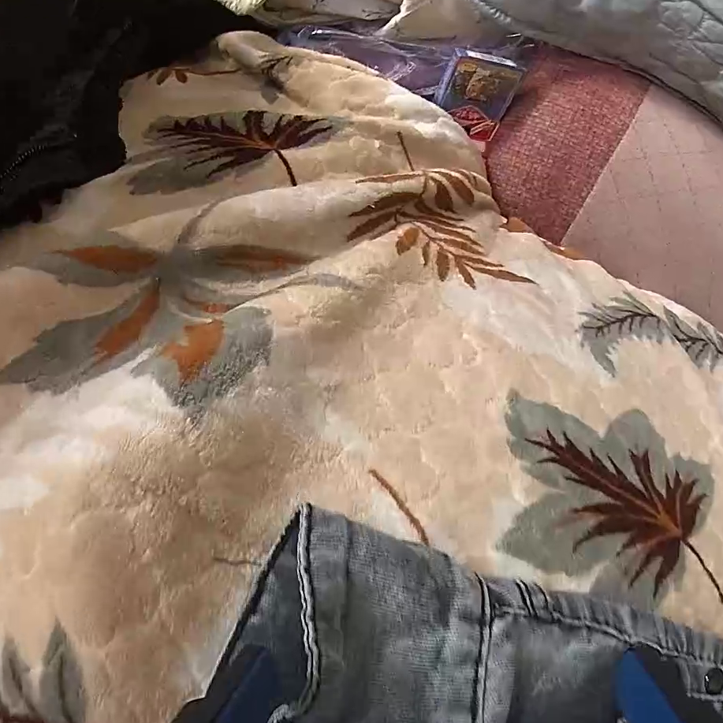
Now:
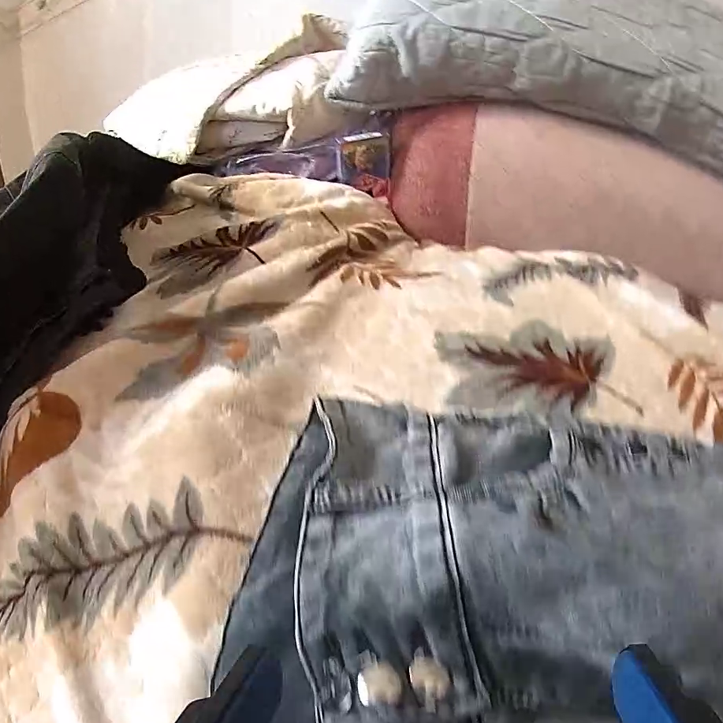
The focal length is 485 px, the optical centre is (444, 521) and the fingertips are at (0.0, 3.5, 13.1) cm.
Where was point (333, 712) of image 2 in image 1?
out of view
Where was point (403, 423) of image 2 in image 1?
[443, 602]
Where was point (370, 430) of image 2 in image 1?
[387, 599]
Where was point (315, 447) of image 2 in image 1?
[285, 609]
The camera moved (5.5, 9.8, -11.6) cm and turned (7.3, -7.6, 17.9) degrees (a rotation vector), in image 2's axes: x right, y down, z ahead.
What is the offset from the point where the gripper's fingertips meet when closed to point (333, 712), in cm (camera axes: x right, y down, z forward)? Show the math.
Same point in image 1: out of view, so can't triangulate
Depth ~ 16.3 cm
Right of the camera ~ -4.0 cm
Down from the camera ~ 6.9 cm
Offset = (right, down, depth) - fingertips = (-4.0, 6.9, 16.3) - (0.0, 3.5, 13.1) = (-4.0, 3.4, 3.2) cm
Between the fingers? no
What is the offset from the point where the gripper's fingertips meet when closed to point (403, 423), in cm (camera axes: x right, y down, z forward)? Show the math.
Same point in image 1: (443, 602)
Lens distortion: small
With the camera's turn undone = (443, 602) rotated by (-7.3, 7.6, -17.9) degrees = (544, 654)
Parallax in y = 654 - 423 = 231 px
Pixels from centre = 654 - 521 = 133 px
Depth = (focal length * move down - pixels from centre * move ahead) / parallax = (485 * 9.8 - 133 * (-11.6)) / 231 = (4753 - (-1542.8)) / 231 = 6295.8 / 231 = 27.3 cm
Right of the camera = (x - centre x) * depth / focal length = (403 - 444) * 27.3 / 485 = -2.3 cm
Down from the camera = (y - centre y) * depth / focal length = (423 - 521) * 27.3 / 485 = -5.5 cm
Offset = (right, down, depth) - fingertips = (-2.3, -5.5, 27.3) - (0.0, 3.5, 13.1) = (-2.3, -9.0, 14.2) cm
Between the fingers? no
